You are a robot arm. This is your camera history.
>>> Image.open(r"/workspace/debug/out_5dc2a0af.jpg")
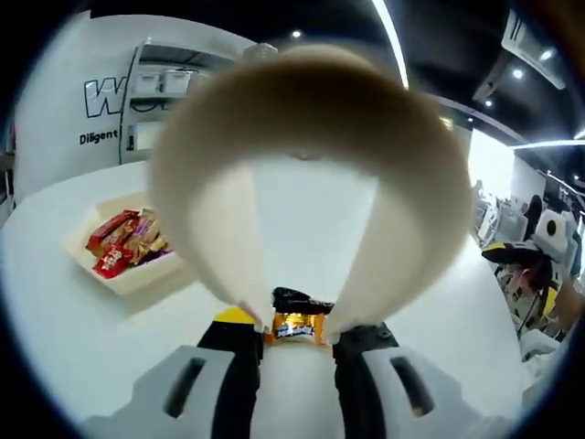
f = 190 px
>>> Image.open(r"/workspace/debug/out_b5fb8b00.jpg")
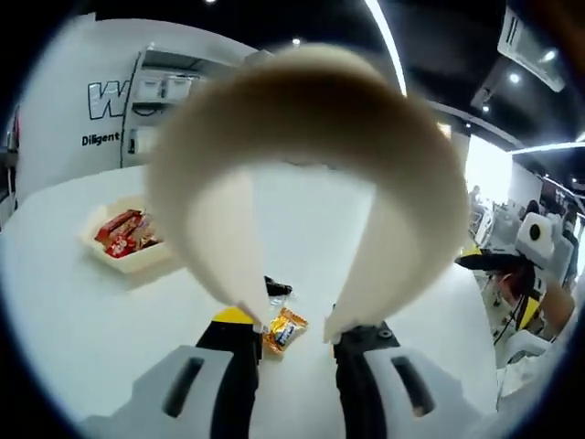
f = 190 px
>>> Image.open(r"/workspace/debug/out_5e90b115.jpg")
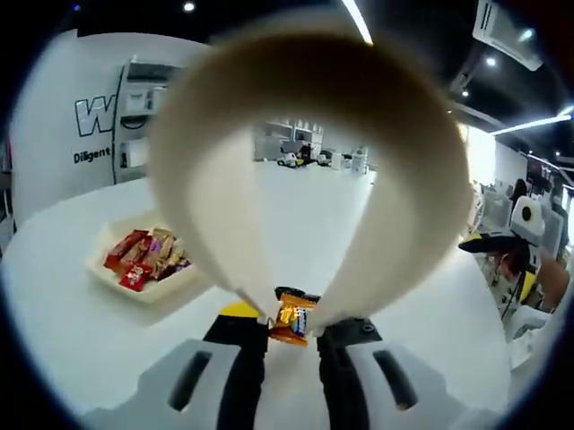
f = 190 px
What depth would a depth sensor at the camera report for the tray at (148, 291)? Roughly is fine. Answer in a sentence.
The z-distance from the camera to the tray at (148, 291) is 126 millimeters.
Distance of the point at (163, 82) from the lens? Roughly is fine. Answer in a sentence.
From the look of it, the point at (163, 82) is 1495 millimeters from the camera.
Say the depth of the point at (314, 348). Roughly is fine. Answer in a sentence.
The estimated depth of the point at (314, 348) from the camera is 130 millimeters.
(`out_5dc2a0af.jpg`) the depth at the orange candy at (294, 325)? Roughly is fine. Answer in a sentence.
The camera is separated from the orange candy at (294, 325) by 120 millimeters.
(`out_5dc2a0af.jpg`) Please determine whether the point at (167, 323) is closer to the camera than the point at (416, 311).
Yep
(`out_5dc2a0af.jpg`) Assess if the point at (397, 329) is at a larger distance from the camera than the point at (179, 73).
Nope
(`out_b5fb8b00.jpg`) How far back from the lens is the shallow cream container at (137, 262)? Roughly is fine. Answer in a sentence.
The depth of the shallow cream container at (137, 262) is 143 millimeters.
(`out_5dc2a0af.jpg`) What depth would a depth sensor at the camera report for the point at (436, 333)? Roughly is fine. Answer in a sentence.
The estimated depth of the point at (436, 333) from the camera is 123 millimeters.
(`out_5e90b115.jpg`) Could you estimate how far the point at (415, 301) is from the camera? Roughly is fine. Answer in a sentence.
The camera is separated from the point at (415, 301) by 178 millimeters.
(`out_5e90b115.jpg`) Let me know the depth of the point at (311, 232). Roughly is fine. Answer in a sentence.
From the lens, the point at (311, 232) is about 336 millimeters away.
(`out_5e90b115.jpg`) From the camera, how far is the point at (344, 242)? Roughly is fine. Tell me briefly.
The depth of the point at (344, 242) is 310 millimeters.
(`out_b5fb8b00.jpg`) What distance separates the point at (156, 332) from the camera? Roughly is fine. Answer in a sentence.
In camera coordinates, the point at (156, 332) has a depth of 105 millimeters.
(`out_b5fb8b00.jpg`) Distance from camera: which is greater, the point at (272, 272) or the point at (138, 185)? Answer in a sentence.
Of the point at (272, 272) and the point at (138, 185), the one with the larger depth is the point at (138, 185).
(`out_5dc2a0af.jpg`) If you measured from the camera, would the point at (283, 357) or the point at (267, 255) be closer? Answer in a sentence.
Weighing the point at (283, 357) against the point at (267, 255) for camera distance, the nearer is the point at (283, 357).
